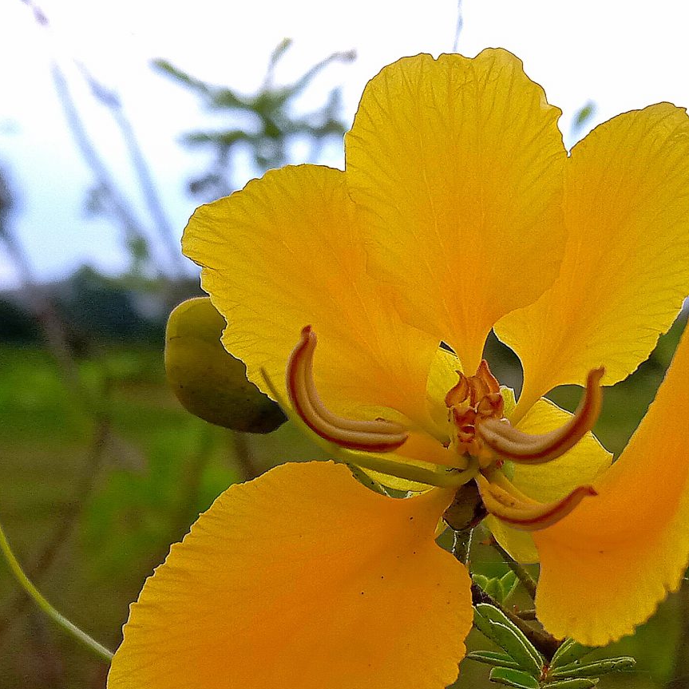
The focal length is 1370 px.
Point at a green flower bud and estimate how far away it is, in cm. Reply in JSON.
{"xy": [212, 373], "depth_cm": 11.1}
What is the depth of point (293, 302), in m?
0.104
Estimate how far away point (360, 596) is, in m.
0.095
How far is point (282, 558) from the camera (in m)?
0.094
